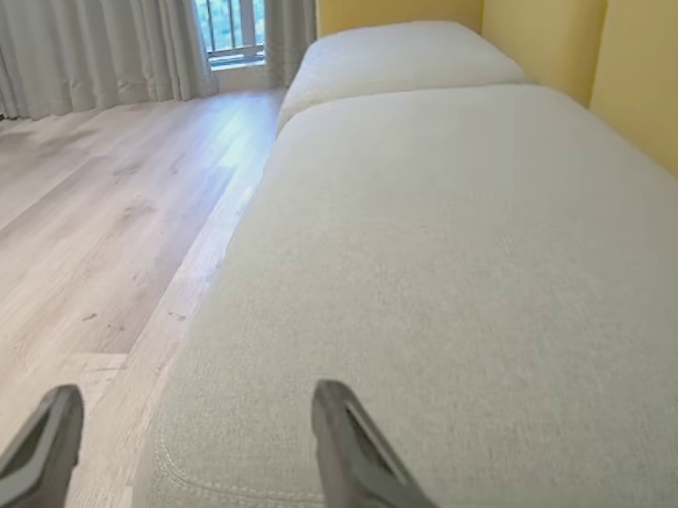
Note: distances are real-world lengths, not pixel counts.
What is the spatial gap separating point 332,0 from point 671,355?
2.23 meters

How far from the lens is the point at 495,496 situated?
14.64 inches

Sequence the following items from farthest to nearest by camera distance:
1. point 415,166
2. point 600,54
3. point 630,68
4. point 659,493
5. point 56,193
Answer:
point 56,193
point 600,54
point 630,68
point 415,166
point 659,493

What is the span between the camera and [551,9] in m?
1.52

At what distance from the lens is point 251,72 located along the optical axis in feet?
11.15

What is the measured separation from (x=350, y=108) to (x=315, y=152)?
0.26 metres

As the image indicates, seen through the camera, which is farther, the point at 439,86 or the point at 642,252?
the point at 439,86

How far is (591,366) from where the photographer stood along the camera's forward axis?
451 millimetres

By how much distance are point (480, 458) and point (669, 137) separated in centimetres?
75.0

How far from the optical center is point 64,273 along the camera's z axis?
1427mm

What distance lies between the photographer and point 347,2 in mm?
2420

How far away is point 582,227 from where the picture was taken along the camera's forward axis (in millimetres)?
662

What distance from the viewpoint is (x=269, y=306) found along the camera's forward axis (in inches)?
21.48

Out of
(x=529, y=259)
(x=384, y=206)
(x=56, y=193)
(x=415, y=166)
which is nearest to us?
(x=529, y=259)

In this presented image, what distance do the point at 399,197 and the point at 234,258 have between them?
21.6 centimetres

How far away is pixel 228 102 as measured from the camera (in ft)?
10.37

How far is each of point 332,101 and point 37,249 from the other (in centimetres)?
94.2

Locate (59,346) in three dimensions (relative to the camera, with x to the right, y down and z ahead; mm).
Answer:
(-583, 187, 1115)

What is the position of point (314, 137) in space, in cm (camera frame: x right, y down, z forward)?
(-4.7, -19.8, 105.8)

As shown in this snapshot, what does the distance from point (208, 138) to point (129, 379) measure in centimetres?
170.7

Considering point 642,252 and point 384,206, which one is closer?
point 642,252

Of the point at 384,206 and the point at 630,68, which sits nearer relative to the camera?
the point at 384,206

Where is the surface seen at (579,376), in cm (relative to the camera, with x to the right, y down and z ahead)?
(16.4, 8.7, 44.2)
